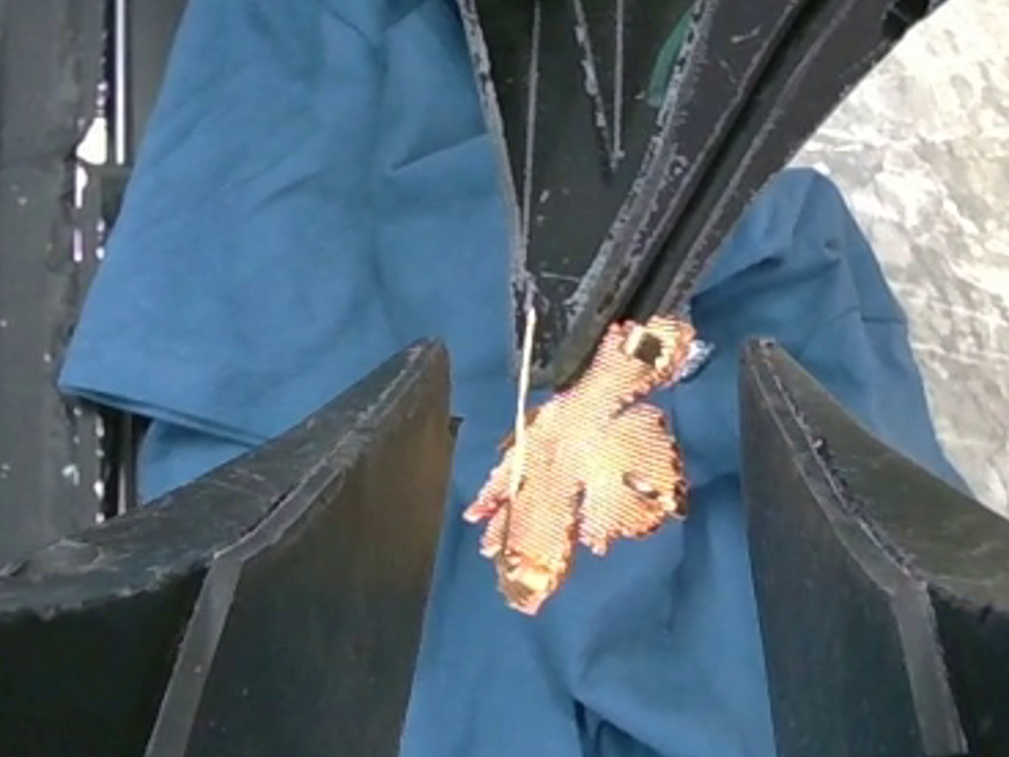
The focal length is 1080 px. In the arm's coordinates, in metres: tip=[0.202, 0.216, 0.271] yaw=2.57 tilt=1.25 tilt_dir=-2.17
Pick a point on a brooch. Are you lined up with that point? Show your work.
Brooch: pixel (582, 473)
Spot straight below the gripper: (587, 386)
Offset right in the picture: about -0.001 m
Offset up in the picture: about -0.013 m
Picture right, in the arm's axes = (cos(yaw), sin(yaw)) = (cos(2.57), sin(2.57)) = (-0.841, 0.541)
Picture up, in the arm's axes = (-sin(yaw), cos(yaw)) = (-0.541, -0.841)
Move = offset right * picture right + offset up * picture up = -0.001 * (-0.841, 0.541) + (-0.013) * (-0.541, -0.841) = (0.008, 0.010) m
Goal = tip + move = (0.202, 0.216) + (0.008, 0.010) = (0.210, 0.226) m
Length of the move = sqrt(0.008^2 + 0.010^2) = 0.013 m
Lined up (within 0.02 m)? 0.013 < 0.02, so yes
